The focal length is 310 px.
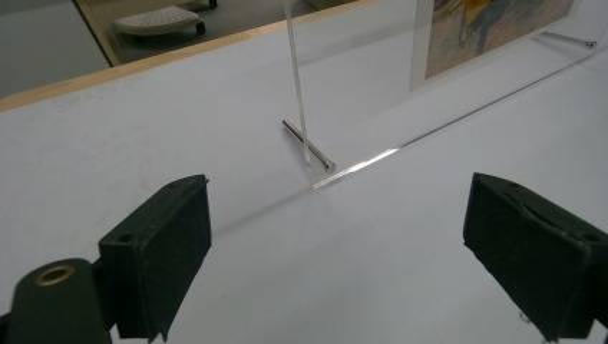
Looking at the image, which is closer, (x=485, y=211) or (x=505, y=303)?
(x=485, y=211)

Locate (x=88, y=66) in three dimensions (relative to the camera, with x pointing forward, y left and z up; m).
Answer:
(1.148, 0.804, 0.393)

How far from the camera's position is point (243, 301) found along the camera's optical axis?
168 millimetres

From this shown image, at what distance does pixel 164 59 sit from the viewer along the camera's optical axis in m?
0.372

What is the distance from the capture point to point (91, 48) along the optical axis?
1114 millimetres

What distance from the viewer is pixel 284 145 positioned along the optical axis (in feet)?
0.806

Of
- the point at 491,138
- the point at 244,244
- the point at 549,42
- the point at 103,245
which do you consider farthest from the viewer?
the point at 549,42

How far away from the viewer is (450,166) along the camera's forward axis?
0.224 m

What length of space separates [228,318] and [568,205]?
220 mm

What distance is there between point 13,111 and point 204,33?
1.555 metres

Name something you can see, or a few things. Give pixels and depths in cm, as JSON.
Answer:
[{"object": "metal foot pin", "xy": [309, 144], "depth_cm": 23.8}]

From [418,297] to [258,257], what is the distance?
0.091 metres

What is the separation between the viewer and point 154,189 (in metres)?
0.221

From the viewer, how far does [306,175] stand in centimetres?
22.4

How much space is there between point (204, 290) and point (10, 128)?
0.249 m

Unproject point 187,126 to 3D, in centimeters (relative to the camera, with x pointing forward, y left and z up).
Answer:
(26.5, 10.0, 3.9)

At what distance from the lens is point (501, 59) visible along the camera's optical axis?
31.6cm

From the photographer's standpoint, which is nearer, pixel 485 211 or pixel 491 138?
pixel 485 211
